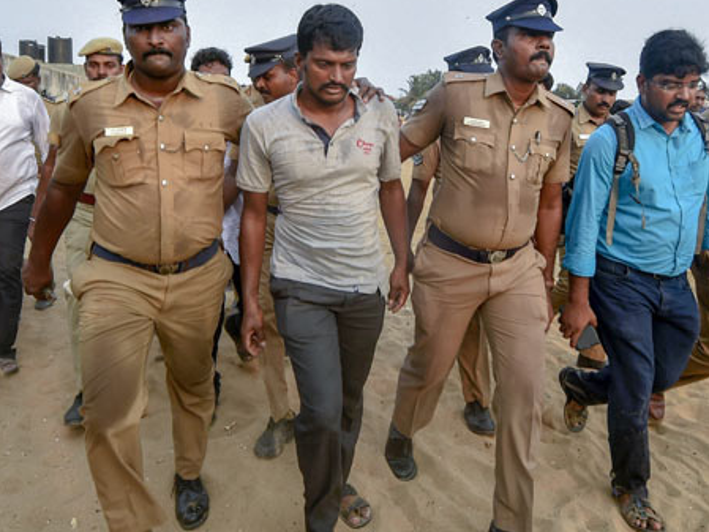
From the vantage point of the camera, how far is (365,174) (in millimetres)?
2750

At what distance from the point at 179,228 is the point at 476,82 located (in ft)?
5.29

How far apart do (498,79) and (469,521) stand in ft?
7.08

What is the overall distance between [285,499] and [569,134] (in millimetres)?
2331

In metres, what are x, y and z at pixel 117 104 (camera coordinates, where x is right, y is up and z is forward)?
(-0.96, 0.65, 2.59)

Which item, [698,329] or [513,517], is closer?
[513,517]

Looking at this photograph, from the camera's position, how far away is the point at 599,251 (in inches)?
131

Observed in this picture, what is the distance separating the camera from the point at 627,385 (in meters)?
3.21

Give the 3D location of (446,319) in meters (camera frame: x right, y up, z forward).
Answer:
(0.45, -0.27, 3.16)

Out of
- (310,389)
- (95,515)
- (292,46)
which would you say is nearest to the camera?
(310,389)

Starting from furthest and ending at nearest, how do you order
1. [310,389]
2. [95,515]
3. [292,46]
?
[292,46], [95,515], [310,389]

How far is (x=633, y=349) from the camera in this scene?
3185 millimetres

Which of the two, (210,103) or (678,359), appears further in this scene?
(678,359)

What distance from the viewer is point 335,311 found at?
8.93ft

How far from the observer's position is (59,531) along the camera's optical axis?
292 centimetres

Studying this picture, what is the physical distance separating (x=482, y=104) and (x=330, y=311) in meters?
1.28

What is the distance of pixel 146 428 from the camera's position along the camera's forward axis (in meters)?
3.84

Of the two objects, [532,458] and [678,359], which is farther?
[678,359]

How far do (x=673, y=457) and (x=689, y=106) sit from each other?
6.95 feet

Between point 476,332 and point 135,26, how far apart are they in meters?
2.64

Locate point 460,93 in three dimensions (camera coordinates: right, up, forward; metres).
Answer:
(0.52, 0.84, 3.17)

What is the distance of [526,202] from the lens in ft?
10.2

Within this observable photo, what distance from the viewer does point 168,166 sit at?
263 cm
